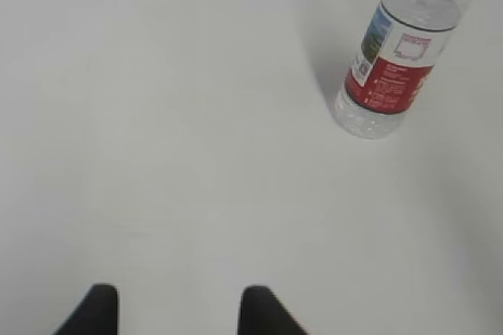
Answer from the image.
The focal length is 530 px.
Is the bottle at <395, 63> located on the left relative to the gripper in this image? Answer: no
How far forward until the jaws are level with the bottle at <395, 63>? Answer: 12.8 inches
